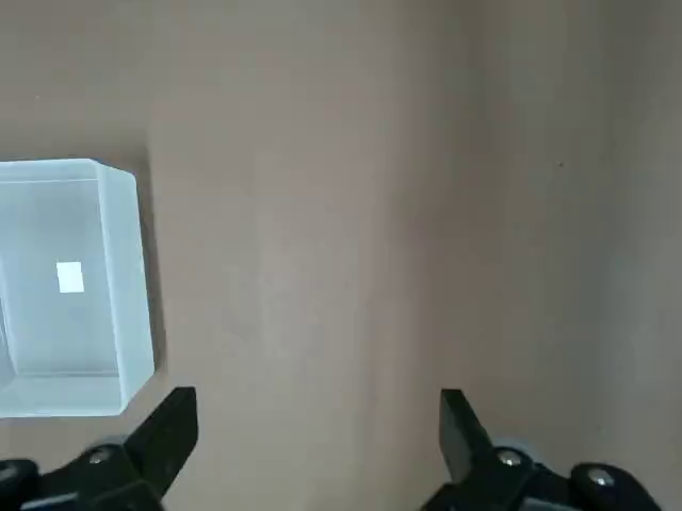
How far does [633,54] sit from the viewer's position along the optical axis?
1.802ft

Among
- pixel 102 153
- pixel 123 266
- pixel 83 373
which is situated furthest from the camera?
pixel 83 373

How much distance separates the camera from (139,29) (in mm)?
563

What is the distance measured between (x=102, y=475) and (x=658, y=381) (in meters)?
0.74

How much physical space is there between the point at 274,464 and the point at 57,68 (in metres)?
0.66

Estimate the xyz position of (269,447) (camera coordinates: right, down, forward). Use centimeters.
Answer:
(-11.5, 29.1, 64.1)

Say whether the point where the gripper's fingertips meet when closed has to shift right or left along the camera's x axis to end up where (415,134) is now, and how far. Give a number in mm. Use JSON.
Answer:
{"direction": "right", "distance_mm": 108}

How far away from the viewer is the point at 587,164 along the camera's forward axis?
1.868ft

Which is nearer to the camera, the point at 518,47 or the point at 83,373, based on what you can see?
the point at 518,47

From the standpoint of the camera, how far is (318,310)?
2.000ft

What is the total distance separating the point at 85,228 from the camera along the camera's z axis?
0.60 meters

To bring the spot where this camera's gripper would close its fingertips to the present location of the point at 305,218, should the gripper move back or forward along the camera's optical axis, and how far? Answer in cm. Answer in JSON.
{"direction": "forward", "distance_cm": 43.6}

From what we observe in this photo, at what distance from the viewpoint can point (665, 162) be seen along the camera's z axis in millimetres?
565

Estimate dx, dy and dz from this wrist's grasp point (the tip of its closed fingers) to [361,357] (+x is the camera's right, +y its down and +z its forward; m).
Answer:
(0.036, 0.092, 0.461)

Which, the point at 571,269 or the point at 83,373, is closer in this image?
the point at 571,269

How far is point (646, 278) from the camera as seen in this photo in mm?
587

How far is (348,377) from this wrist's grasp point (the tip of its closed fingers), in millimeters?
483

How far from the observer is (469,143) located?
0.57 metres

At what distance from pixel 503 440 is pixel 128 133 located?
716 millimetres

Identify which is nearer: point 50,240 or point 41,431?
point 50,240

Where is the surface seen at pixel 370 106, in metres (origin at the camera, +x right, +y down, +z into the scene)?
(0.038, -0.213, 0.569)

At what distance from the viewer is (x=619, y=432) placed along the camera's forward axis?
2.034 ft

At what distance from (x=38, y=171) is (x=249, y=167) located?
27.6 centimetres

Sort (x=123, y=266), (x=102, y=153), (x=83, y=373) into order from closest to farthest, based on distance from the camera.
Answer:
(x=123, y=266), (x=102, y=153), (x=83, y=373)

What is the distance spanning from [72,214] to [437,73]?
556mm

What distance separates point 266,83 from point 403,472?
0.61m

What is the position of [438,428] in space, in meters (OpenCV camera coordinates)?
(0.146, 0.255, 0.629)
